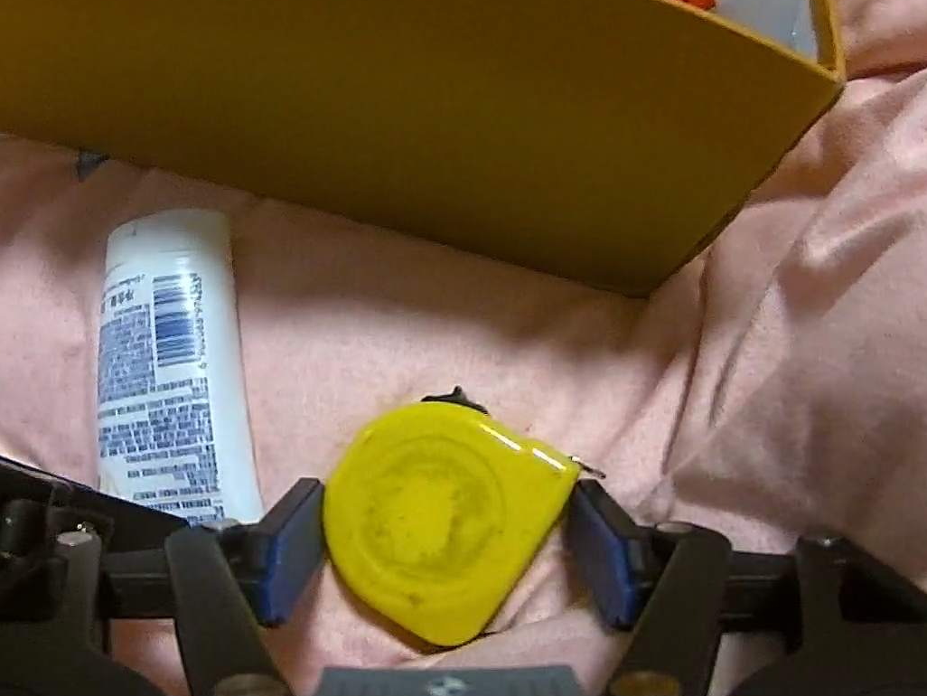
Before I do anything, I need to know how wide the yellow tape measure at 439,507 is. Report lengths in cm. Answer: 4.4 cm
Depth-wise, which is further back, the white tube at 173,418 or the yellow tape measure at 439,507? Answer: The white tube
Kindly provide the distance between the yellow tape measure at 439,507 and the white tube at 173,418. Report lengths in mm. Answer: 78 mm
